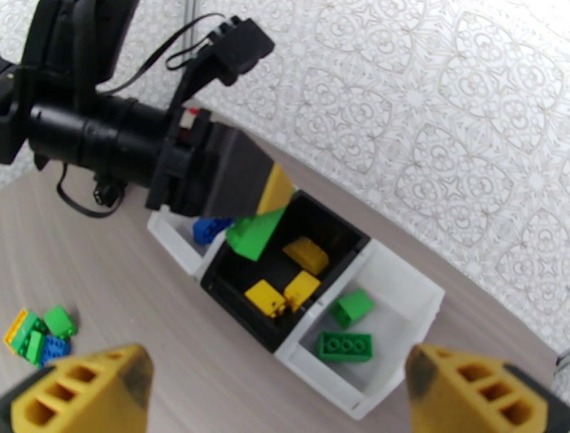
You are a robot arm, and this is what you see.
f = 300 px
(1) Which way should I jog the tool to line it up with the blue lego brick near [206, 227], left or right?
Solution: Left
(2) What lateral offset separates the yellow lego near [266, 298] from the gripper's fingertips?
Solution: 2.1 centimeters left
(3) Along the gripper's pointing direction, how far is the fingertip plane from the yellow lego near [266, 298]?
Solution: 19.9 centimeters
